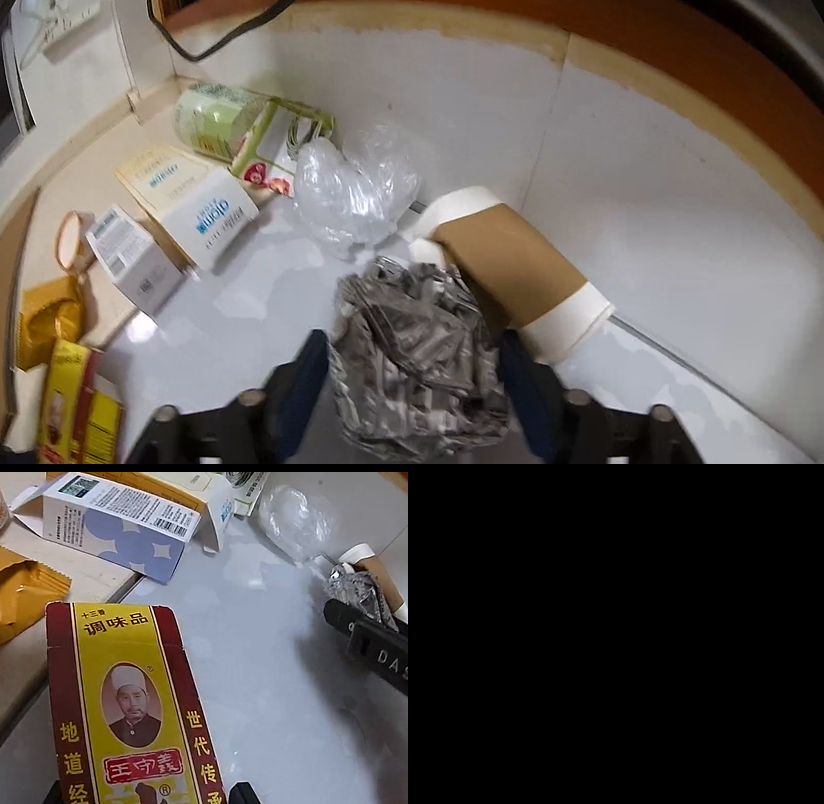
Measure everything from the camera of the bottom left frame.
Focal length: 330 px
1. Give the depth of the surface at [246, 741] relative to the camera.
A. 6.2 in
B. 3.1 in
A
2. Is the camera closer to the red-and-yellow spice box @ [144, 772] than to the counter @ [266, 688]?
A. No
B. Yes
B
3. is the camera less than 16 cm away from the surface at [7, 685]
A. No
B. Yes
B
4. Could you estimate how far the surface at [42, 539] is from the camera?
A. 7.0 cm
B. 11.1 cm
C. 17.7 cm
C
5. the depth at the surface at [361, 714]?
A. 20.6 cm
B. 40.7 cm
A
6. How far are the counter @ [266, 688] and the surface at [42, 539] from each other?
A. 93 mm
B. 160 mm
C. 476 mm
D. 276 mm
B
